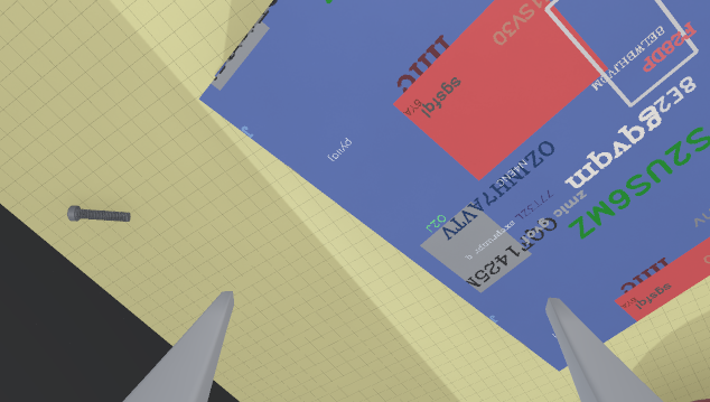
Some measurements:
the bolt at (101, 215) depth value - 278 mm
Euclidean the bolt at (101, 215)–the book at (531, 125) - 206 mm
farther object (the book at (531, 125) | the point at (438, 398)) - the point at (438, 398)
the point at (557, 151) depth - 232 mm
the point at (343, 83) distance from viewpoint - 219 mm
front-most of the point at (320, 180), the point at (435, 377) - the point at (320, 180)
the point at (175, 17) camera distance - 235 mm
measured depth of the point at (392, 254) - 295 mm
